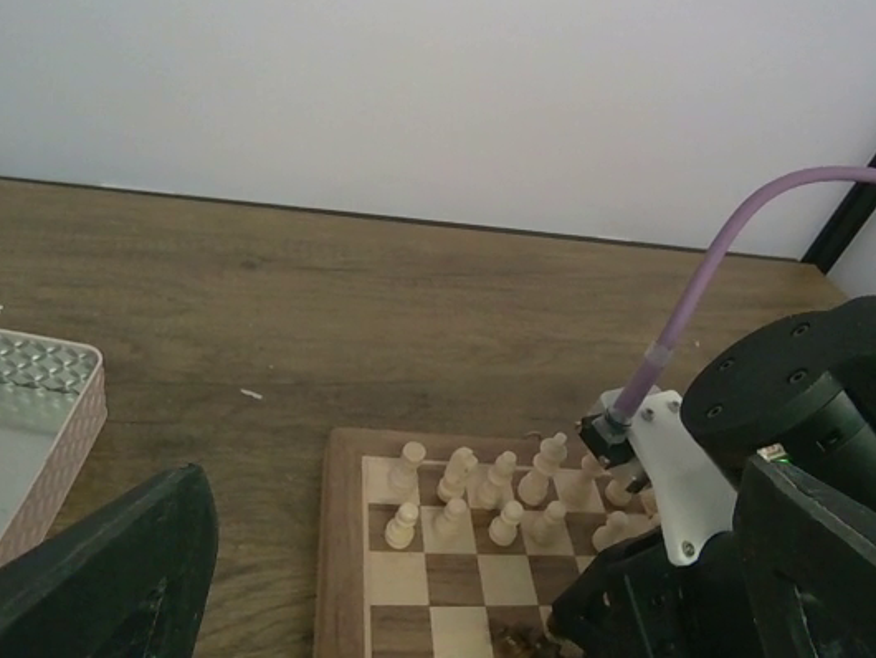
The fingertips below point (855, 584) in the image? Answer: no
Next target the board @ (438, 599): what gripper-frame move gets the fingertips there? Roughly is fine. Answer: 0.02m left / 0.23m down / 0.16m forward
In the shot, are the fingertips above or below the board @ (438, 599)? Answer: above
